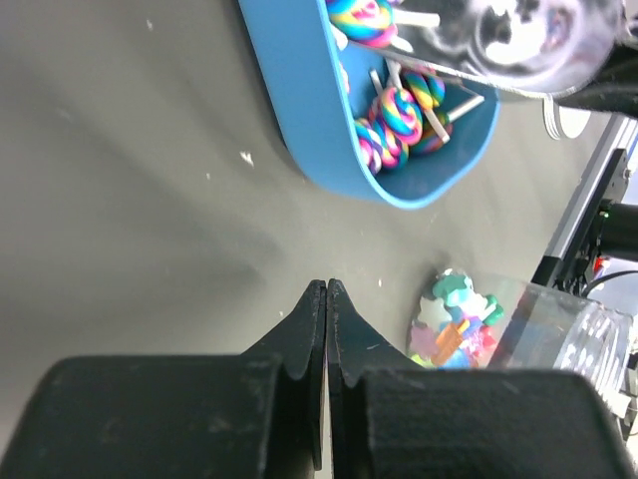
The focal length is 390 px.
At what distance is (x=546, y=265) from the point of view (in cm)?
41.2

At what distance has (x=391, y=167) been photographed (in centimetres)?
17.3

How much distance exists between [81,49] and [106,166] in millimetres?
32

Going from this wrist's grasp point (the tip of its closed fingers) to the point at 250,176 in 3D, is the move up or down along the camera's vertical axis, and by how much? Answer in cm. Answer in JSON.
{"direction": "up", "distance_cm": 4.4}

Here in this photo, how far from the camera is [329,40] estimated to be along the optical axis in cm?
10.5

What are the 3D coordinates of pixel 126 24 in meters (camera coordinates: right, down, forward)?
(-0.058, -0.063, 0.112)

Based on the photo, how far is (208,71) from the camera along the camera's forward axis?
13.1 centimetres

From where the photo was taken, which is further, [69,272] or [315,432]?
[69,272]

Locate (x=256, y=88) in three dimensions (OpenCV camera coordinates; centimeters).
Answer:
(-2.5, -5.6, 14.4)

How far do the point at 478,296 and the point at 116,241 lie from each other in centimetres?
21.9

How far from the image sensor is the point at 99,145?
114 mm

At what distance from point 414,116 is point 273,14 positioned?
77 mm

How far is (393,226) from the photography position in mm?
215

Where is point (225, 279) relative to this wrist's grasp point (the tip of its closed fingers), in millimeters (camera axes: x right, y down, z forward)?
(-39, -4, 3)

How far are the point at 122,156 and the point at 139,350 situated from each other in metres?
0.066

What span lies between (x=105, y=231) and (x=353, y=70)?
0.117m

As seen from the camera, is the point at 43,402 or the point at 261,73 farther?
the point at 261,73

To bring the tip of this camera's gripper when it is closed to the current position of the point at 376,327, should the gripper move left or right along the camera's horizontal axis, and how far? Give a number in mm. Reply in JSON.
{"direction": "right", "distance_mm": 29}

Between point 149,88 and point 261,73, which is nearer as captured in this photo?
point 149,88

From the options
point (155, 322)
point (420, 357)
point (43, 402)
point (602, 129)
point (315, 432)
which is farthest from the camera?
point (602, 129)

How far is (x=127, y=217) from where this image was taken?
0.405 feet

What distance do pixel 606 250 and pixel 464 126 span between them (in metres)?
0.368

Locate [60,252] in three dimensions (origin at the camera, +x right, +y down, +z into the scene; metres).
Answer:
(-0.078, 0.004, 0.114)

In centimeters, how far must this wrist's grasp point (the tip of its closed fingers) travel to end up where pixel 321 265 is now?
3.6

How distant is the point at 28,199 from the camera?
106 mm

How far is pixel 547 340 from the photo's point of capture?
0.656ft

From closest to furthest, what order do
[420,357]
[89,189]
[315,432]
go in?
[315,432] → [89,189] → [420,357]
